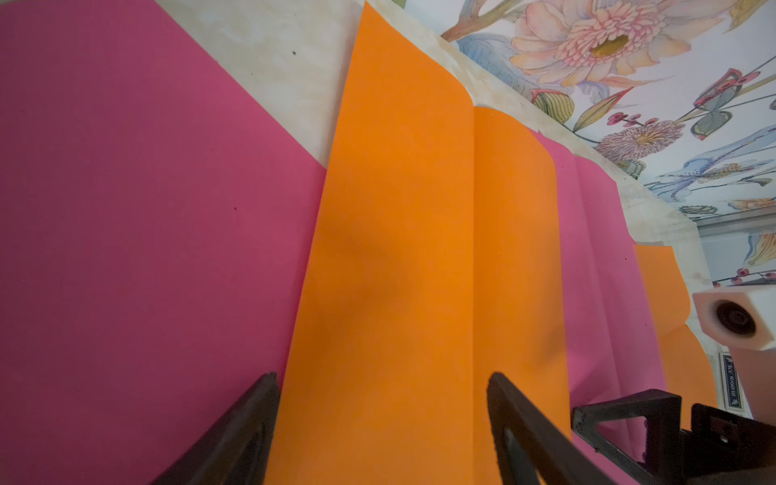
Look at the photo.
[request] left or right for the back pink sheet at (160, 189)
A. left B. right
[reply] A. left
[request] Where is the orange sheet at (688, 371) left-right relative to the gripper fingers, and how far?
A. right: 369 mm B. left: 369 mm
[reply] A. right: 369 mm
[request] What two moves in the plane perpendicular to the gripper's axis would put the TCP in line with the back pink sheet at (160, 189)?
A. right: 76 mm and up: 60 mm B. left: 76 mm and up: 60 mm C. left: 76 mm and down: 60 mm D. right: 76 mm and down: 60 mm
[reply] B. left: 76 mm and up: 60 mm
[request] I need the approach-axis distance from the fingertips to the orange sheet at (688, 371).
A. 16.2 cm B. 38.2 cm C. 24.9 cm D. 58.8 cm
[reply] A. 16.2 cm
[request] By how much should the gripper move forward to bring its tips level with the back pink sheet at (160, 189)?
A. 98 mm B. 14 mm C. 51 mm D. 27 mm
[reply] D. 27 mm
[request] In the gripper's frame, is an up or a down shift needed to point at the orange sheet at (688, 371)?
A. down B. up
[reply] A. down
